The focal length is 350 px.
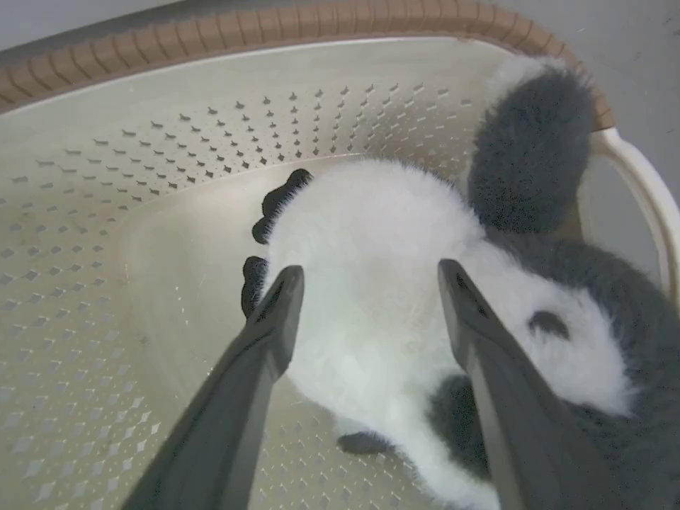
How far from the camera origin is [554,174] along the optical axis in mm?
134

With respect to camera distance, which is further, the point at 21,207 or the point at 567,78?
the point at 21,207

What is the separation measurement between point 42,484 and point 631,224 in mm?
465

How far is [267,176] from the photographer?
0.868 ft

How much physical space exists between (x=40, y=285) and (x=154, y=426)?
0.379 feet

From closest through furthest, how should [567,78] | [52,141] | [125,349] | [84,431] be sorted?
[567,78] → [52,141] → [84,431] → [125,349]

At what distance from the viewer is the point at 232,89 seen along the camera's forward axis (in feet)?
0.529

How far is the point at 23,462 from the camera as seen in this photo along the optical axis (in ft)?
0.538

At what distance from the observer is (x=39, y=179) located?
17.7 cm

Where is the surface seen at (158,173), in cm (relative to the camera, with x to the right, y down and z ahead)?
(-11.6, -5.2, 22.8)

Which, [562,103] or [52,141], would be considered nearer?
[562,103]

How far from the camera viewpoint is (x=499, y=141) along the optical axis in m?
0.140

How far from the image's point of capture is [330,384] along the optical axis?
13.6 centimetres

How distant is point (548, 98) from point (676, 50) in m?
0.341

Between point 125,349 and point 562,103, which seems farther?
point 125,349

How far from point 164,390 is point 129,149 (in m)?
0.170

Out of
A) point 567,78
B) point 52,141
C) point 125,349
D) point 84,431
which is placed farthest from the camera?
point 125,349

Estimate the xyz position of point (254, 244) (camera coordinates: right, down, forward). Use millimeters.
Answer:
(-65, -8, 269)

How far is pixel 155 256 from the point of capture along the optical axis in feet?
0.871

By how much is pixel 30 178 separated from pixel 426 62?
19.6 cm

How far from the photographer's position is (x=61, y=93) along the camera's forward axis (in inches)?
5.28

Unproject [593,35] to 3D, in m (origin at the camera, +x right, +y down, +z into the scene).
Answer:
(0.235, -0.205, 0.290)

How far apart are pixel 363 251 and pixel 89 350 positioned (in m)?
0.195
